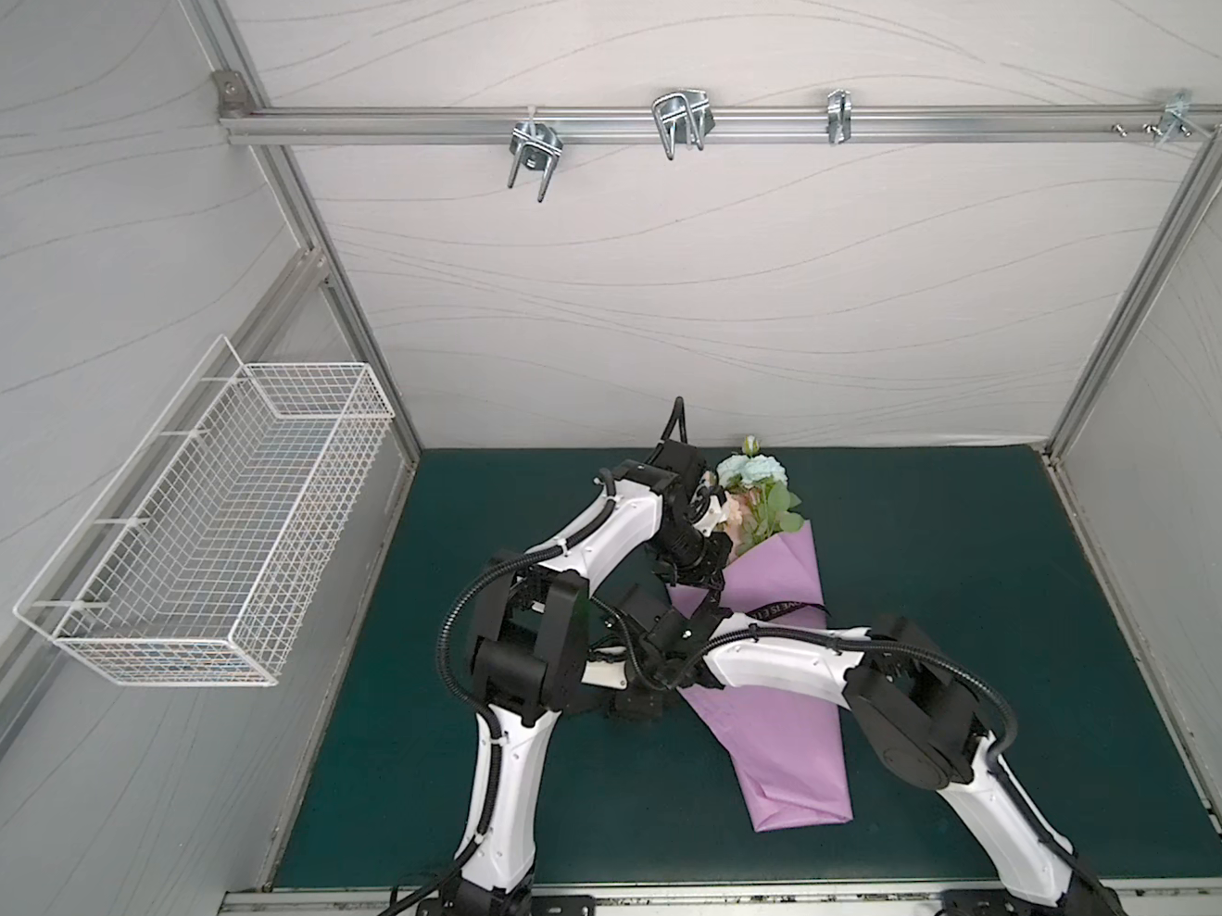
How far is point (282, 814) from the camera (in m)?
0.877
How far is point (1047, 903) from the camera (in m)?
0.637
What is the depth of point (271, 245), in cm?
88.1
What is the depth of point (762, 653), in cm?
65.0
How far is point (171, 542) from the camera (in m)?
0.670
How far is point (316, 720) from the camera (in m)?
0.963
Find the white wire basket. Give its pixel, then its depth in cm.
(237, 546), 70.6 cm
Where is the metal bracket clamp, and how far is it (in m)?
(839, 124), 0.801 m
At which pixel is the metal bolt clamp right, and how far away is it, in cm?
(1175, 112), 78.3 cm
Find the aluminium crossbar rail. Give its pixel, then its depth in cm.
(244, 125), 78.9 cm
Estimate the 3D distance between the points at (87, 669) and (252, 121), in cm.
62.7
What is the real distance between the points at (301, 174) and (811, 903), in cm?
110.5
